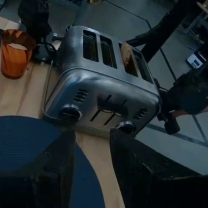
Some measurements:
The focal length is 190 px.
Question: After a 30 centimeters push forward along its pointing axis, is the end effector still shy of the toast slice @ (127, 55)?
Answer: Yes.

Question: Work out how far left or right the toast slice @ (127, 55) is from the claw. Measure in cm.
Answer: Right by 11.5 centimeters.

